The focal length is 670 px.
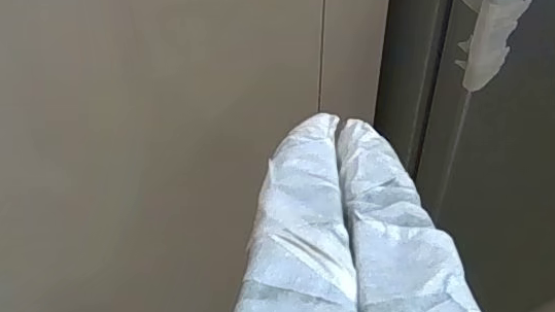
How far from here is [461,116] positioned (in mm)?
639

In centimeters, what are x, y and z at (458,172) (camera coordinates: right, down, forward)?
(18.8, 1.7, 70.2)

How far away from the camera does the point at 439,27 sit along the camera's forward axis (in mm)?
622

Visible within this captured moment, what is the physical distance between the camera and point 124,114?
548mm

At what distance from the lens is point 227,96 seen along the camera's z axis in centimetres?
59.2

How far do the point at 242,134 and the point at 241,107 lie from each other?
0.032 m

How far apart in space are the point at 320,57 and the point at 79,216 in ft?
0.853

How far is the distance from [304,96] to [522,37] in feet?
0.663

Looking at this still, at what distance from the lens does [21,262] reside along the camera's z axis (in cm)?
59.9

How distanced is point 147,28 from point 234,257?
33.6cm

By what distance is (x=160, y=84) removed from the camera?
54.7cm

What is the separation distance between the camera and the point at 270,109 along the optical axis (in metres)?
0.632

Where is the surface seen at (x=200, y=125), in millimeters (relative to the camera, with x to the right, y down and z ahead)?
(-69, -27, 599)

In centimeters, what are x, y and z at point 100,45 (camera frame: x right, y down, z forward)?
(-12.9, -8.0, 49.5)

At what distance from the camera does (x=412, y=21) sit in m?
0.641

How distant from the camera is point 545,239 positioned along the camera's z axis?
0.956 metres

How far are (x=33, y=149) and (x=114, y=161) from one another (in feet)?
0.238
